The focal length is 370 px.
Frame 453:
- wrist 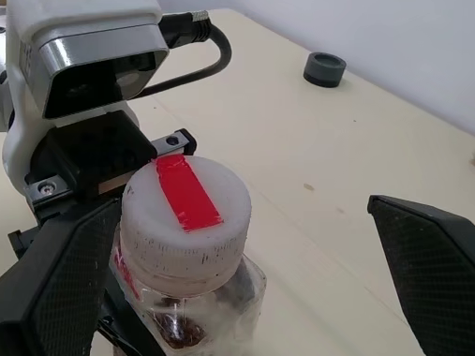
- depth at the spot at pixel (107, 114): 6.4 inches
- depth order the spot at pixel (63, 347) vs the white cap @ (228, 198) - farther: the white cap @ (228, 198)
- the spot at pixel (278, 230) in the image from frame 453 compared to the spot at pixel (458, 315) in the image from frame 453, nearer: the spot at pixel (458, 315) in the image from frame 453
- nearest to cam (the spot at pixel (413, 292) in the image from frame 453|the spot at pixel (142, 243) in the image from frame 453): the spot at pixel (413, 292) in the image from frame 453
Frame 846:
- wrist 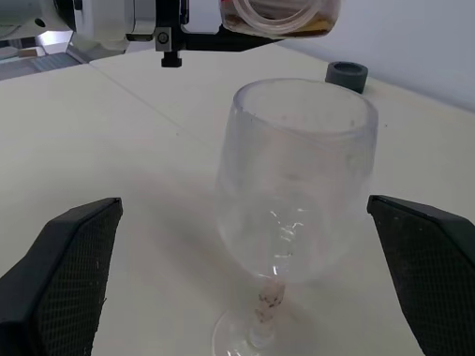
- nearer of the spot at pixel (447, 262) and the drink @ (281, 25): the spot at pixel (447, 262)
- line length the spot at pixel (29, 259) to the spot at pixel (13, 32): 8.1 inches
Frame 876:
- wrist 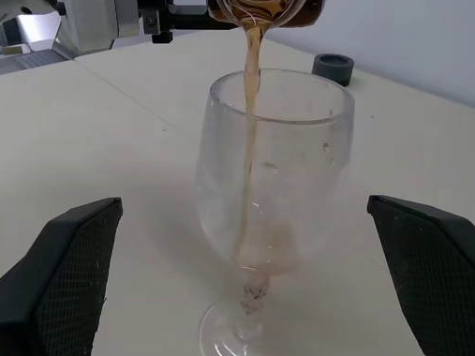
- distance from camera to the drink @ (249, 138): 5.9 inches
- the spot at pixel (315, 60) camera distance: 23.9 inches
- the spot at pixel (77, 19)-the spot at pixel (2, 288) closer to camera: the spot at pixel (2, 288)
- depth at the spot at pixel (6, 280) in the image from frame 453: 2.3 inches
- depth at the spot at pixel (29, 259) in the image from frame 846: 2.5 inches
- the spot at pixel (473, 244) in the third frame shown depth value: 2.9 inches
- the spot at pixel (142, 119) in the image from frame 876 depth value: 19.2 inches
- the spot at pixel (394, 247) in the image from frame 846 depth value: 3.7 inches
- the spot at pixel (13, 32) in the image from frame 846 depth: 8.4 inches
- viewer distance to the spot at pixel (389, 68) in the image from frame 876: 25.2 inches
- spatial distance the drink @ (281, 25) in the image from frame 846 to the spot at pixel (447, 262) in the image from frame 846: 5.1 inches
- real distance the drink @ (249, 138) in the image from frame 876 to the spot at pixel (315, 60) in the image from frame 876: 19.8 inches
